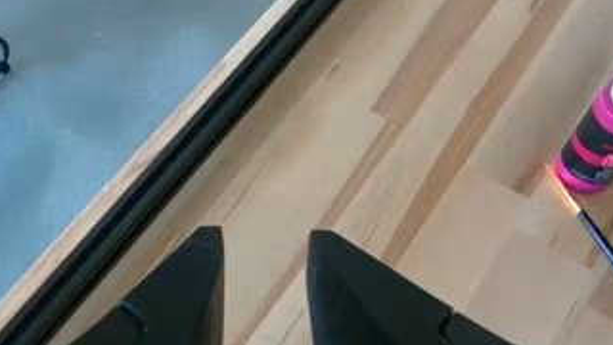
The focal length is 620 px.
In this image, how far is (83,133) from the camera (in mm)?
1453

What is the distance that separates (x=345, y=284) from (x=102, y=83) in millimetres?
1555

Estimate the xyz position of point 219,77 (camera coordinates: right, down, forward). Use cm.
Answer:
(-6.2, -6.6, 42.9)

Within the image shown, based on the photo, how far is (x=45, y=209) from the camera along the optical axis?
4.427 feet

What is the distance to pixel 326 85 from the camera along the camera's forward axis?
1.455 ft

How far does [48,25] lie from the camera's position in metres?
1.63

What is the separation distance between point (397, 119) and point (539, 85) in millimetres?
98

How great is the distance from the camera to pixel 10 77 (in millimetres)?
1542

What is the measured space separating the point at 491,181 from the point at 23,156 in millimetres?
1289

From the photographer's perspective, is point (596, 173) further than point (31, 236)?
No

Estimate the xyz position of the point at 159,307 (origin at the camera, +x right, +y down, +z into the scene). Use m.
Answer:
(-0.018, 0.016, 0.073)

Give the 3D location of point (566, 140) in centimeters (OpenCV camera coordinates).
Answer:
(16.2, -2.0, 42.0)

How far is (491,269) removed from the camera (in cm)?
37.7

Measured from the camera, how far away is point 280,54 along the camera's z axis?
0.44 meters

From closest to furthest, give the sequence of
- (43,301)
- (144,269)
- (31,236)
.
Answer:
(43,301) → (144,269) → (31,236)

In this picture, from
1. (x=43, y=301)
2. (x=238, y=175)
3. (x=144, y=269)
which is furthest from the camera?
(x=238, y=175)

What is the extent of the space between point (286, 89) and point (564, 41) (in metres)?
0.20

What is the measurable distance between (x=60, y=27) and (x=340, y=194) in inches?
57.85

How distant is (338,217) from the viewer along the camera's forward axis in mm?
394

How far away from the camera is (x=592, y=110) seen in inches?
14.06

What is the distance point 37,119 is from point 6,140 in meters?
0.09

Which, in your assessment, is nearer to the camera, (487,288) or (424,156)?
(487,288)

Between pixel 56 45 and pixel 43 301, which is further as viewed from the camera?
pixel 56 45
